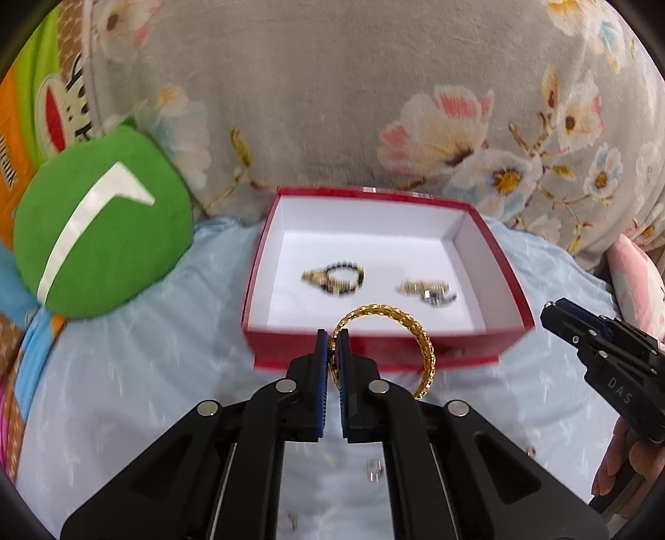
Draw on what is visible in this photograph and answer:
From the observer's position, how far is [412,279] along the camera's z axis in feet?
1.253

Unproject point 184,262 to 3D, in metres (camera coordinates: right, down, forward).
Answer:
(-0.247, -0.013, 0.377)

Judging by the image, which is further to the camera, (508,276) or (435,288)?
(435,288)

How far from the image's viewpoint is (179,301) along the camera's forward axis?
32.5 centimetres

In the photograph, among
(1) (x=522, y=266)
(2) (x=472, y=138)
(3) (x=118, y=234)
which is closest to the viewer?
(3) (x=118, y=234)

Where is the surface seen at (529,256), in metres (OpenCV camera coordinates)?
(0.406, -0.027, 0.412)

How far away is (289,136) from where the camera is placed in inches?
13.71

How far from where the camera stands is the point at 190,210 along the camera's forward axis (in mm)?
403

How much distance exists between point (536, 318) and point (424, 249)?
25.6 cm

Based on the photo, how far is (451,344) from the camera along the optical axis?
229 millimetres

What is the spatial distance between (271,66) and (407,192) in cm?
31.3

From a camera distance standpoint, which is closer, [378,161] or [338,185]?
[378,161]

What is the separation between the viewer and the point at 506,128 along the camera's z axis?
1.002 feet

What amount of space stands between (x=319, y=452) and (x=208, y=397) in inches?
5.26

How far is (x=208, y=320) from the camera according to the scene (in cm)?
31.1

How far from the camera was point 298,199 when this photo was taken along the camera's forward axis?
1.284ft

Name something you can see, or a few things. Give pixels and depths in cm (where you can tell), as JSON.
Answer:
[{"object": "black beaded bracelet", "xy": [339, 277]}, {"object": "red box", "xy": [257, 287], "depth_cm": 27.1}, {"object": "green round cushion", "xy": [96, 233]}, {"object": "floral blanket", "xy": [374, 104], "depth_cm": 30.8}, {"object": "light blue sheet", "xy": [137, 386], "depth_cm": 22.1}, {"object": "gold braided bangle", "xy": [426, 353]}]

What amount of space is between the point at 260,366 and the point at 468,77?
47.9 centimetres
